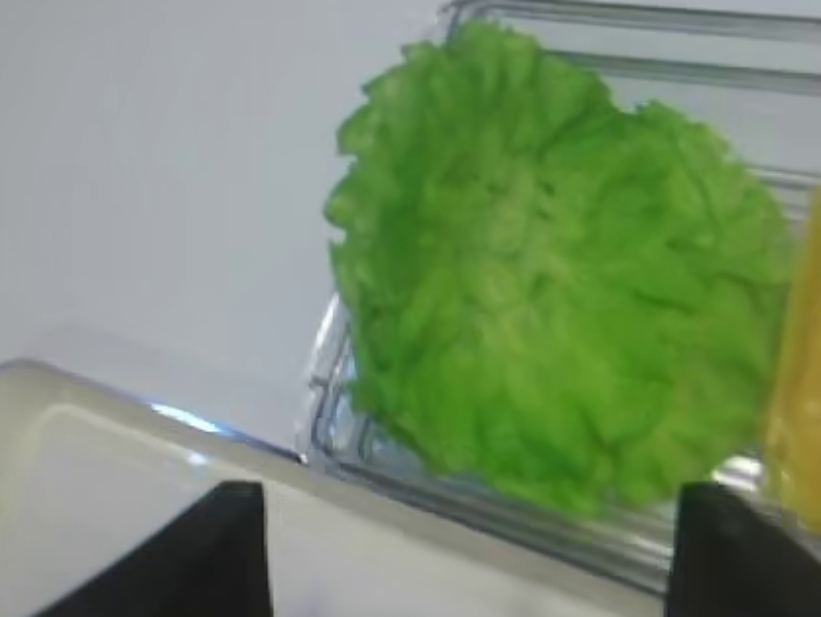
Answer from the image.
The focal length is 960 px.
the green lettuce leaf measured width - 11.9 cm
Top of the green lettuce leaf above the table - 9.9 cm
